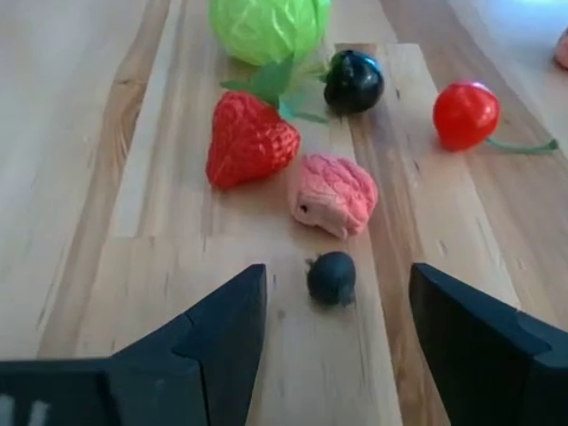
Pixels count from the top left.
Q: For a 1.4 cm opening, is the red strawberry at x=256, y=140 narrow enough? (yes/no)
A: no
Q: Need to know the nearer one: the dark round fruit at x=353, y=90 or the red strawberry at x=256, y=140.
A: the red strawberry
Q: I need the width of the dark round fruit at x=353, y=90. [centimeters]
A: 2.4 cm
